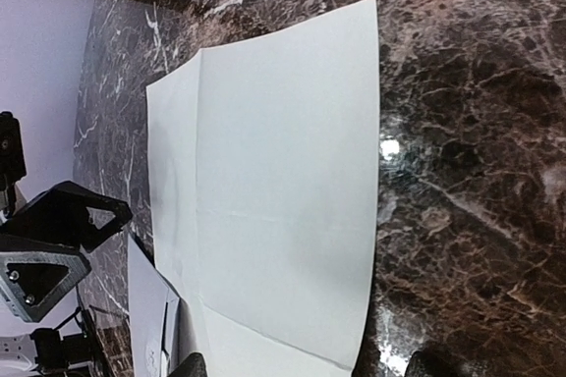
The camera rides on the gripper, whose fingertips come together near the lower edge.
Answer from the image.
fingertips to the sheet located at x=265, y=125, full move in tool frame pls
Left 1.7 cm / up 5.6 cm / forward 7.7 cm

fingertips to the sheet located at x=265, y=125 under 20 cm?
Yes

